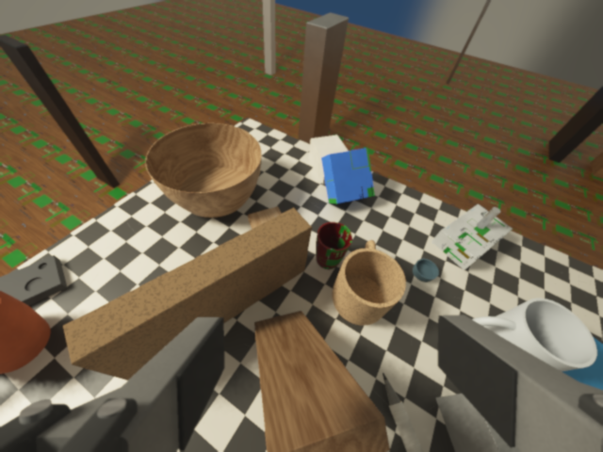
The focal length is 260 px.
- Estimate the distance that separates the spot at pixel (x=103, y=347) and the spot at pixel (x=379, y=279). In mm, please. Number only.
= 318
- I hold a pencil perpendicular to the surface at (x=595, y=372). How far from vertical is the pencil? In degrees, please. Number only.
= 0
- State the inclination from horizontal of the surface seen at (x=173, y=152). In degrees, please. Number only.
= 76
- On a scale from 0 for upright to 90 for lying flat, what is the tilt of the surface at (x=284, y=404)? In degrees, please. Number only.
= 35
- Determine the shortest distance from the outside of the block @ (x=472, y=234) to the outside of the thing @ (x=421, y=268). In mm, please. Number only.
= 44
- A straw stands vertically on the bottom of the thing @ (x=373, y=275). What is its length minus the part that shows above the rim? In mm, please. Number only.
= 66
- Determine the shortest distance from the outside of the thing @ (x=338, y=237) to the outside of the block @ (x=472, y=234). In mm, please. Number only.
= 164
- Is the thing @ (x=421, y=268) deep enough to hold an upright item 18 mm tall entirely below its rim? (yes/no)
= No
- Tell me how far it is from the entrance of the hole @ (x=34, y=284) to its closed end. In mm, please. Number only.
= 3
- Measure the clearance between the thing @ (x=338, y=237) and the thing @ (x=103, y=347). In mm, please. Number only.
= 19
